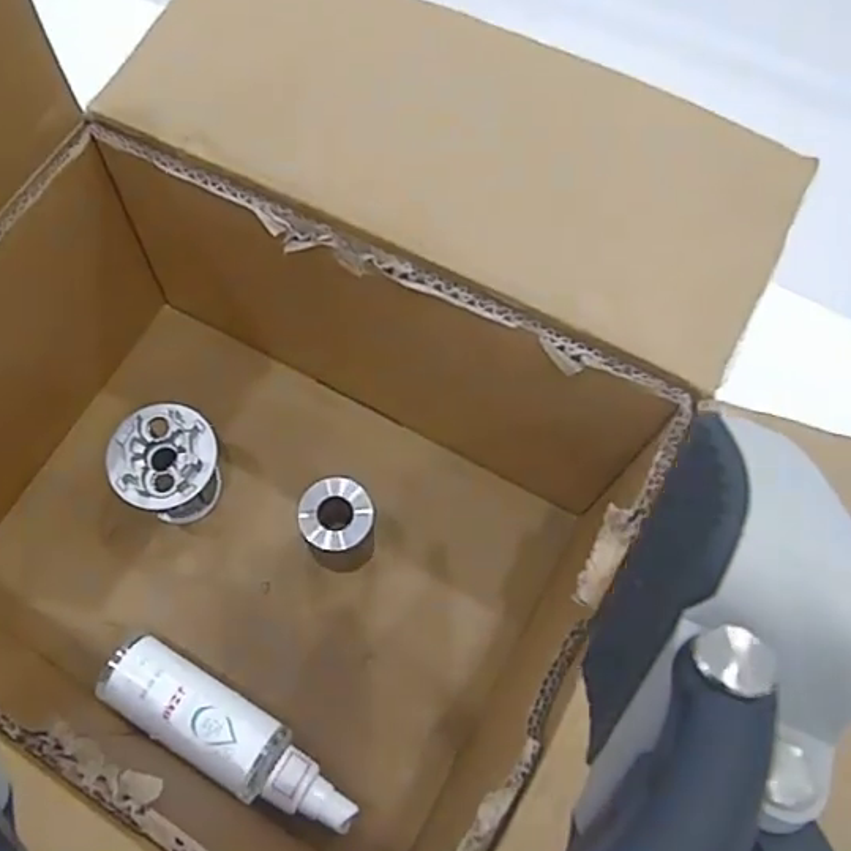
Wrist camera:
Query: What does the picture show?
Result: A view down into an open cardboard box containing two metal parts and a white bottle, with part of a gripper at the right edge.
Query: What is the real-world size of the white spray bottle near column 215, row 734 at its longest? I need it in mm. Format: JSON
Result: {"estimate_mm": 134}
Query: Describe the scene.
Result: An open cardboard box with torn, ragged edges holds a white spray bottle lying on its side and two silver metal parts. One metal part has a round flange with several holes, and the other is a ring-shaped cylinder with a central hole. Part of a dark grey and silver gripper is visible at the right, and the background is pale.
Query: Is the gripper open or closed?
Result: It looks open, with a large part at the right edge and only a sliver of dark material at the lower left.
